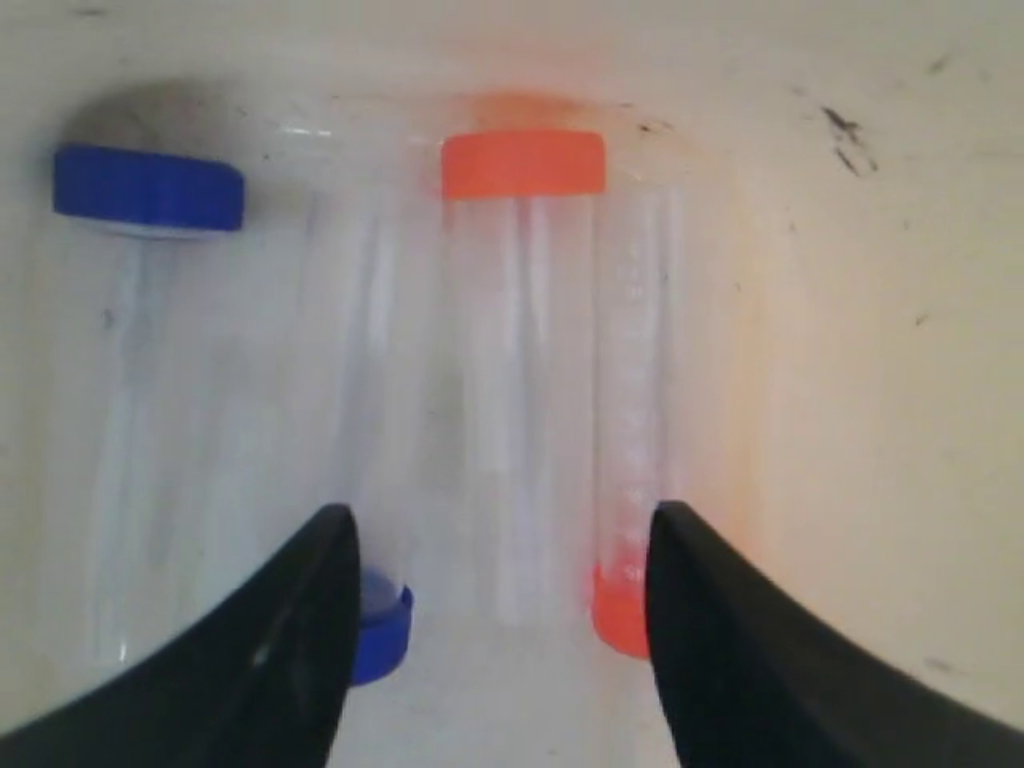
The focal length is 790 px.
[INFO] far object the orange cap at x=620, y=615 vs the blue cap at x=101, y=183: orange cap
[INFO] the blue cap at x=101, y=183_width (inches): 0.5
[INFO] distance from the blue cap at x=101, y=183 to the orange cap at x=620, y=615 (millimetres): 142
